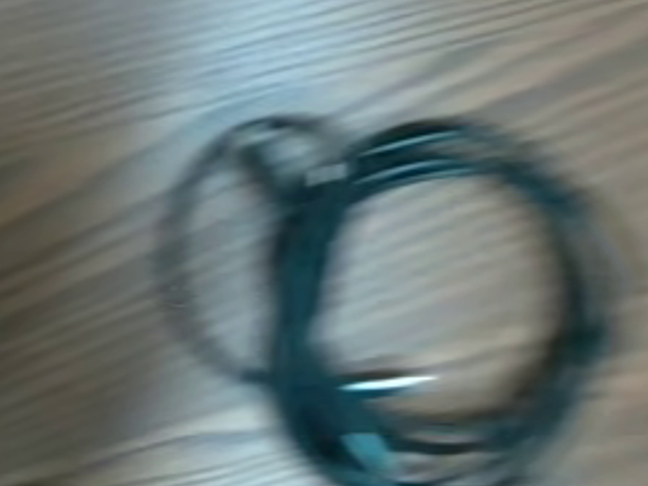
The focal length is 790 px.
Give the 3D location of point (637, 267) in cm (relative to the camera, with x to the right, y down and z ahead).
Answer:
(13.8, 1.1, 34.9)

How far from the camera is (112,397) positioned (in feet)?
1.024

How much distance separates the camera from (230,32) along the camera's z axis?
0.302m

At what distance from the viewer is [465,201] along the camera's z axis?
12.95 inches

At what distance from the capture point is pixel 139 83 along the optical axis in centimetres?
29.8

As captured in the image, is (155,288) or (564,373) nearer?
(155,288)

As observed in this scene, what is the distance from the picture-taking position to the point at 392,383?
33.4cm

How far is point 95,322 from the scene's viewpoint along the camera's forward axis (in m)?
0.307

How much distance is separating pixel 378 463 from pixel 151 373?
101 millimetres

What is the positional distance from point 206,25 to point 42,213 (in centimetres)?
9.5

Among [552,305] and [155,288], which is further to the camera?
[552,305]

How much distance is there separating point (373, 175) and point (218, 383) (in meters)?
0.105

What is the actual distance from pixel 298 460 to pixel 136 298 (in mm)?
97

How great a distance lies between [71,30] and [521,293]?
0.692 ft

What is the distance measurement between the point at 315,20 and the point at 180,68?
0.056m

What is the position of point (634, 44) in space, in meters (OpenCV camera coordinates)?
(0.130, -0.083, 0.334)

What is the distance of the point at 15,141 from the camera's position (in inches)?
11.50

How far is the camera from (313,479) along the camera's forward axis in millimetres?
333

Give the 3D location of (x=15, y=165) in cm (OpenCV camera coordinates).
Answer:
(-11.6, -2.9, 29.3)

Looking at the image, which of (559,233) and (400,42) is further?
(559,233)

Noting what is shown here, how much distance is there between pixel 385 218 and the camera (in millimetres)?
324
